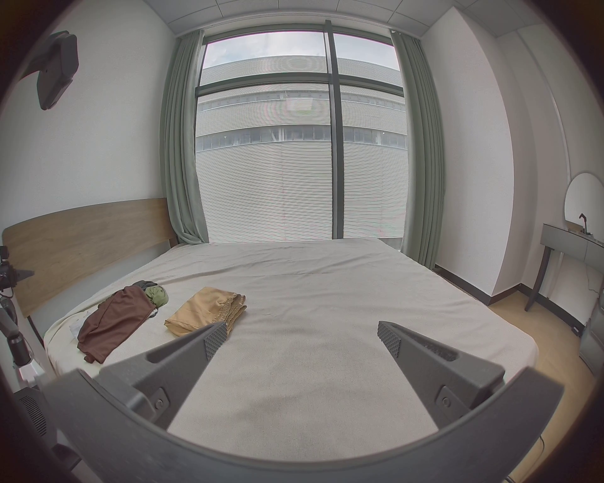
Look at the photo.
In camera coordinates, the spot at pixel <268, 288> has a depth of 0.697 meters.
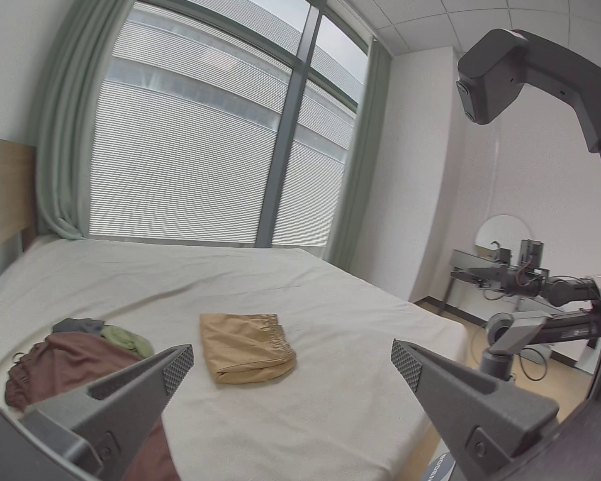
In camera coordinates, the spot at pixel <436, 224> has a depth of 2.018 meters.
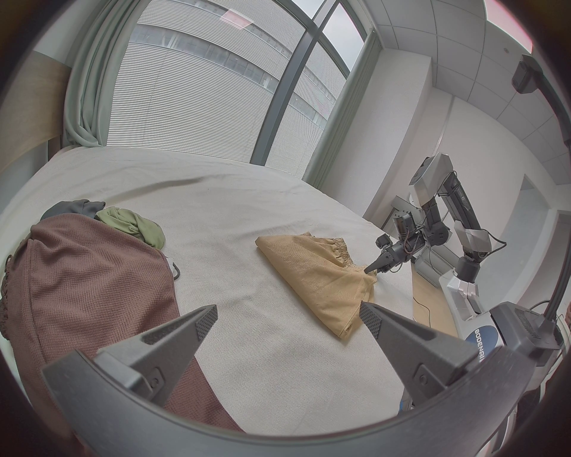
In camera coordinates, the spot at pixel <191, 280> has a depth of 0.216 meters.
